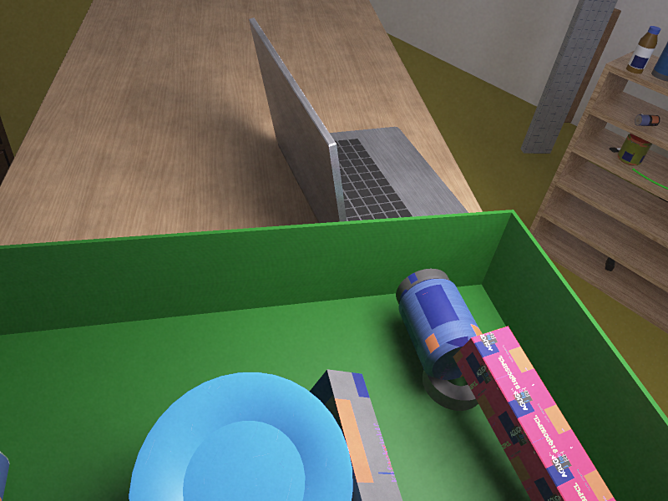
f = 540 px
What's the depth of the jar at [436, 321] in this frame? Report lengths in centimeters. Just the number.
Answer: 52.7
I'm trying to figure out how much farther back the laptop at [364, 157] is than the spot at [51, 275]. Any idea? Report lengths in centimeters. Just the number.
Answer: 33.9
So how far away from us is the spot at [323, 462] in this picture? Report lengths in centimeters. Just the number.
Answer: 40.6
Find the distance between the laptop at [364, 157] and the jar at [436, 321]. Report lengths in centimeters. Just the number.
Answer: 39.8
Less than 100 cm from the camera: is that where the spot at [569, 303] is?
Answer: yes
Find the distance between the spot at [268, 51] and the camera. Report lengths in centimeters. Just the number.
Answer: 66.8
